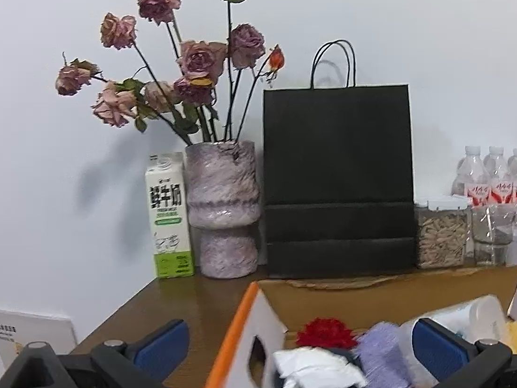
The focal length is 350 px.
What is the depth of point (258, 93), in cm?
66.3
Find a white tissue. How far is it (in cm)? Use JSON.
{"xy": [313, 371], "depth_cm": 23.6}
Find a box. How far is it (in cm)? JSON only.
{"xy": [164, 178], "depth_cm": 61.1}
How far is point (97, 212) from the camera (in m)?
0.731
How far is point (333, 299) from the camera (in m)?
0.388
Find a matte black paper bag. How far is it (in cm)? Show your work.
Position in the image: (336, 167)
Edge pixels: (263, 161), (411, 155)
Size in pixels = sqrt((411 - 263)**2 + (161 - 155)**2) = 148 px
True size ~ 25.3 cm
Distance = focal length * true size / size in pixels = 350 * 25.3 / 148 = 59.8 cm
